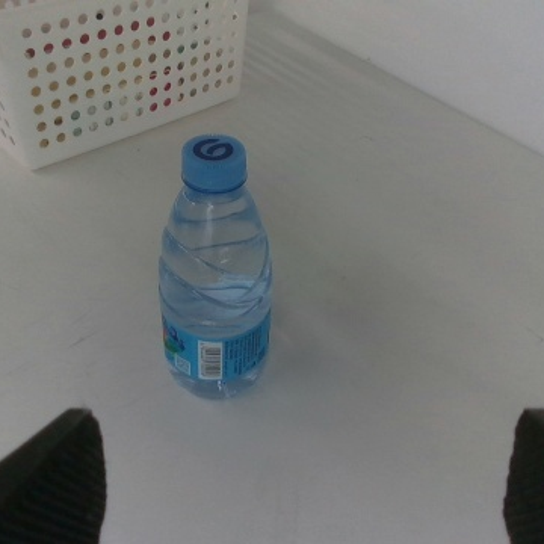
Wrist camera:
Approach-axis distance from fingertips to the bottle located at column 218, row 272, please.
Around 22.7cm forward.

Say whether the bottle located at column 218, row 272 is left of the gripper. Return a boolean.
True

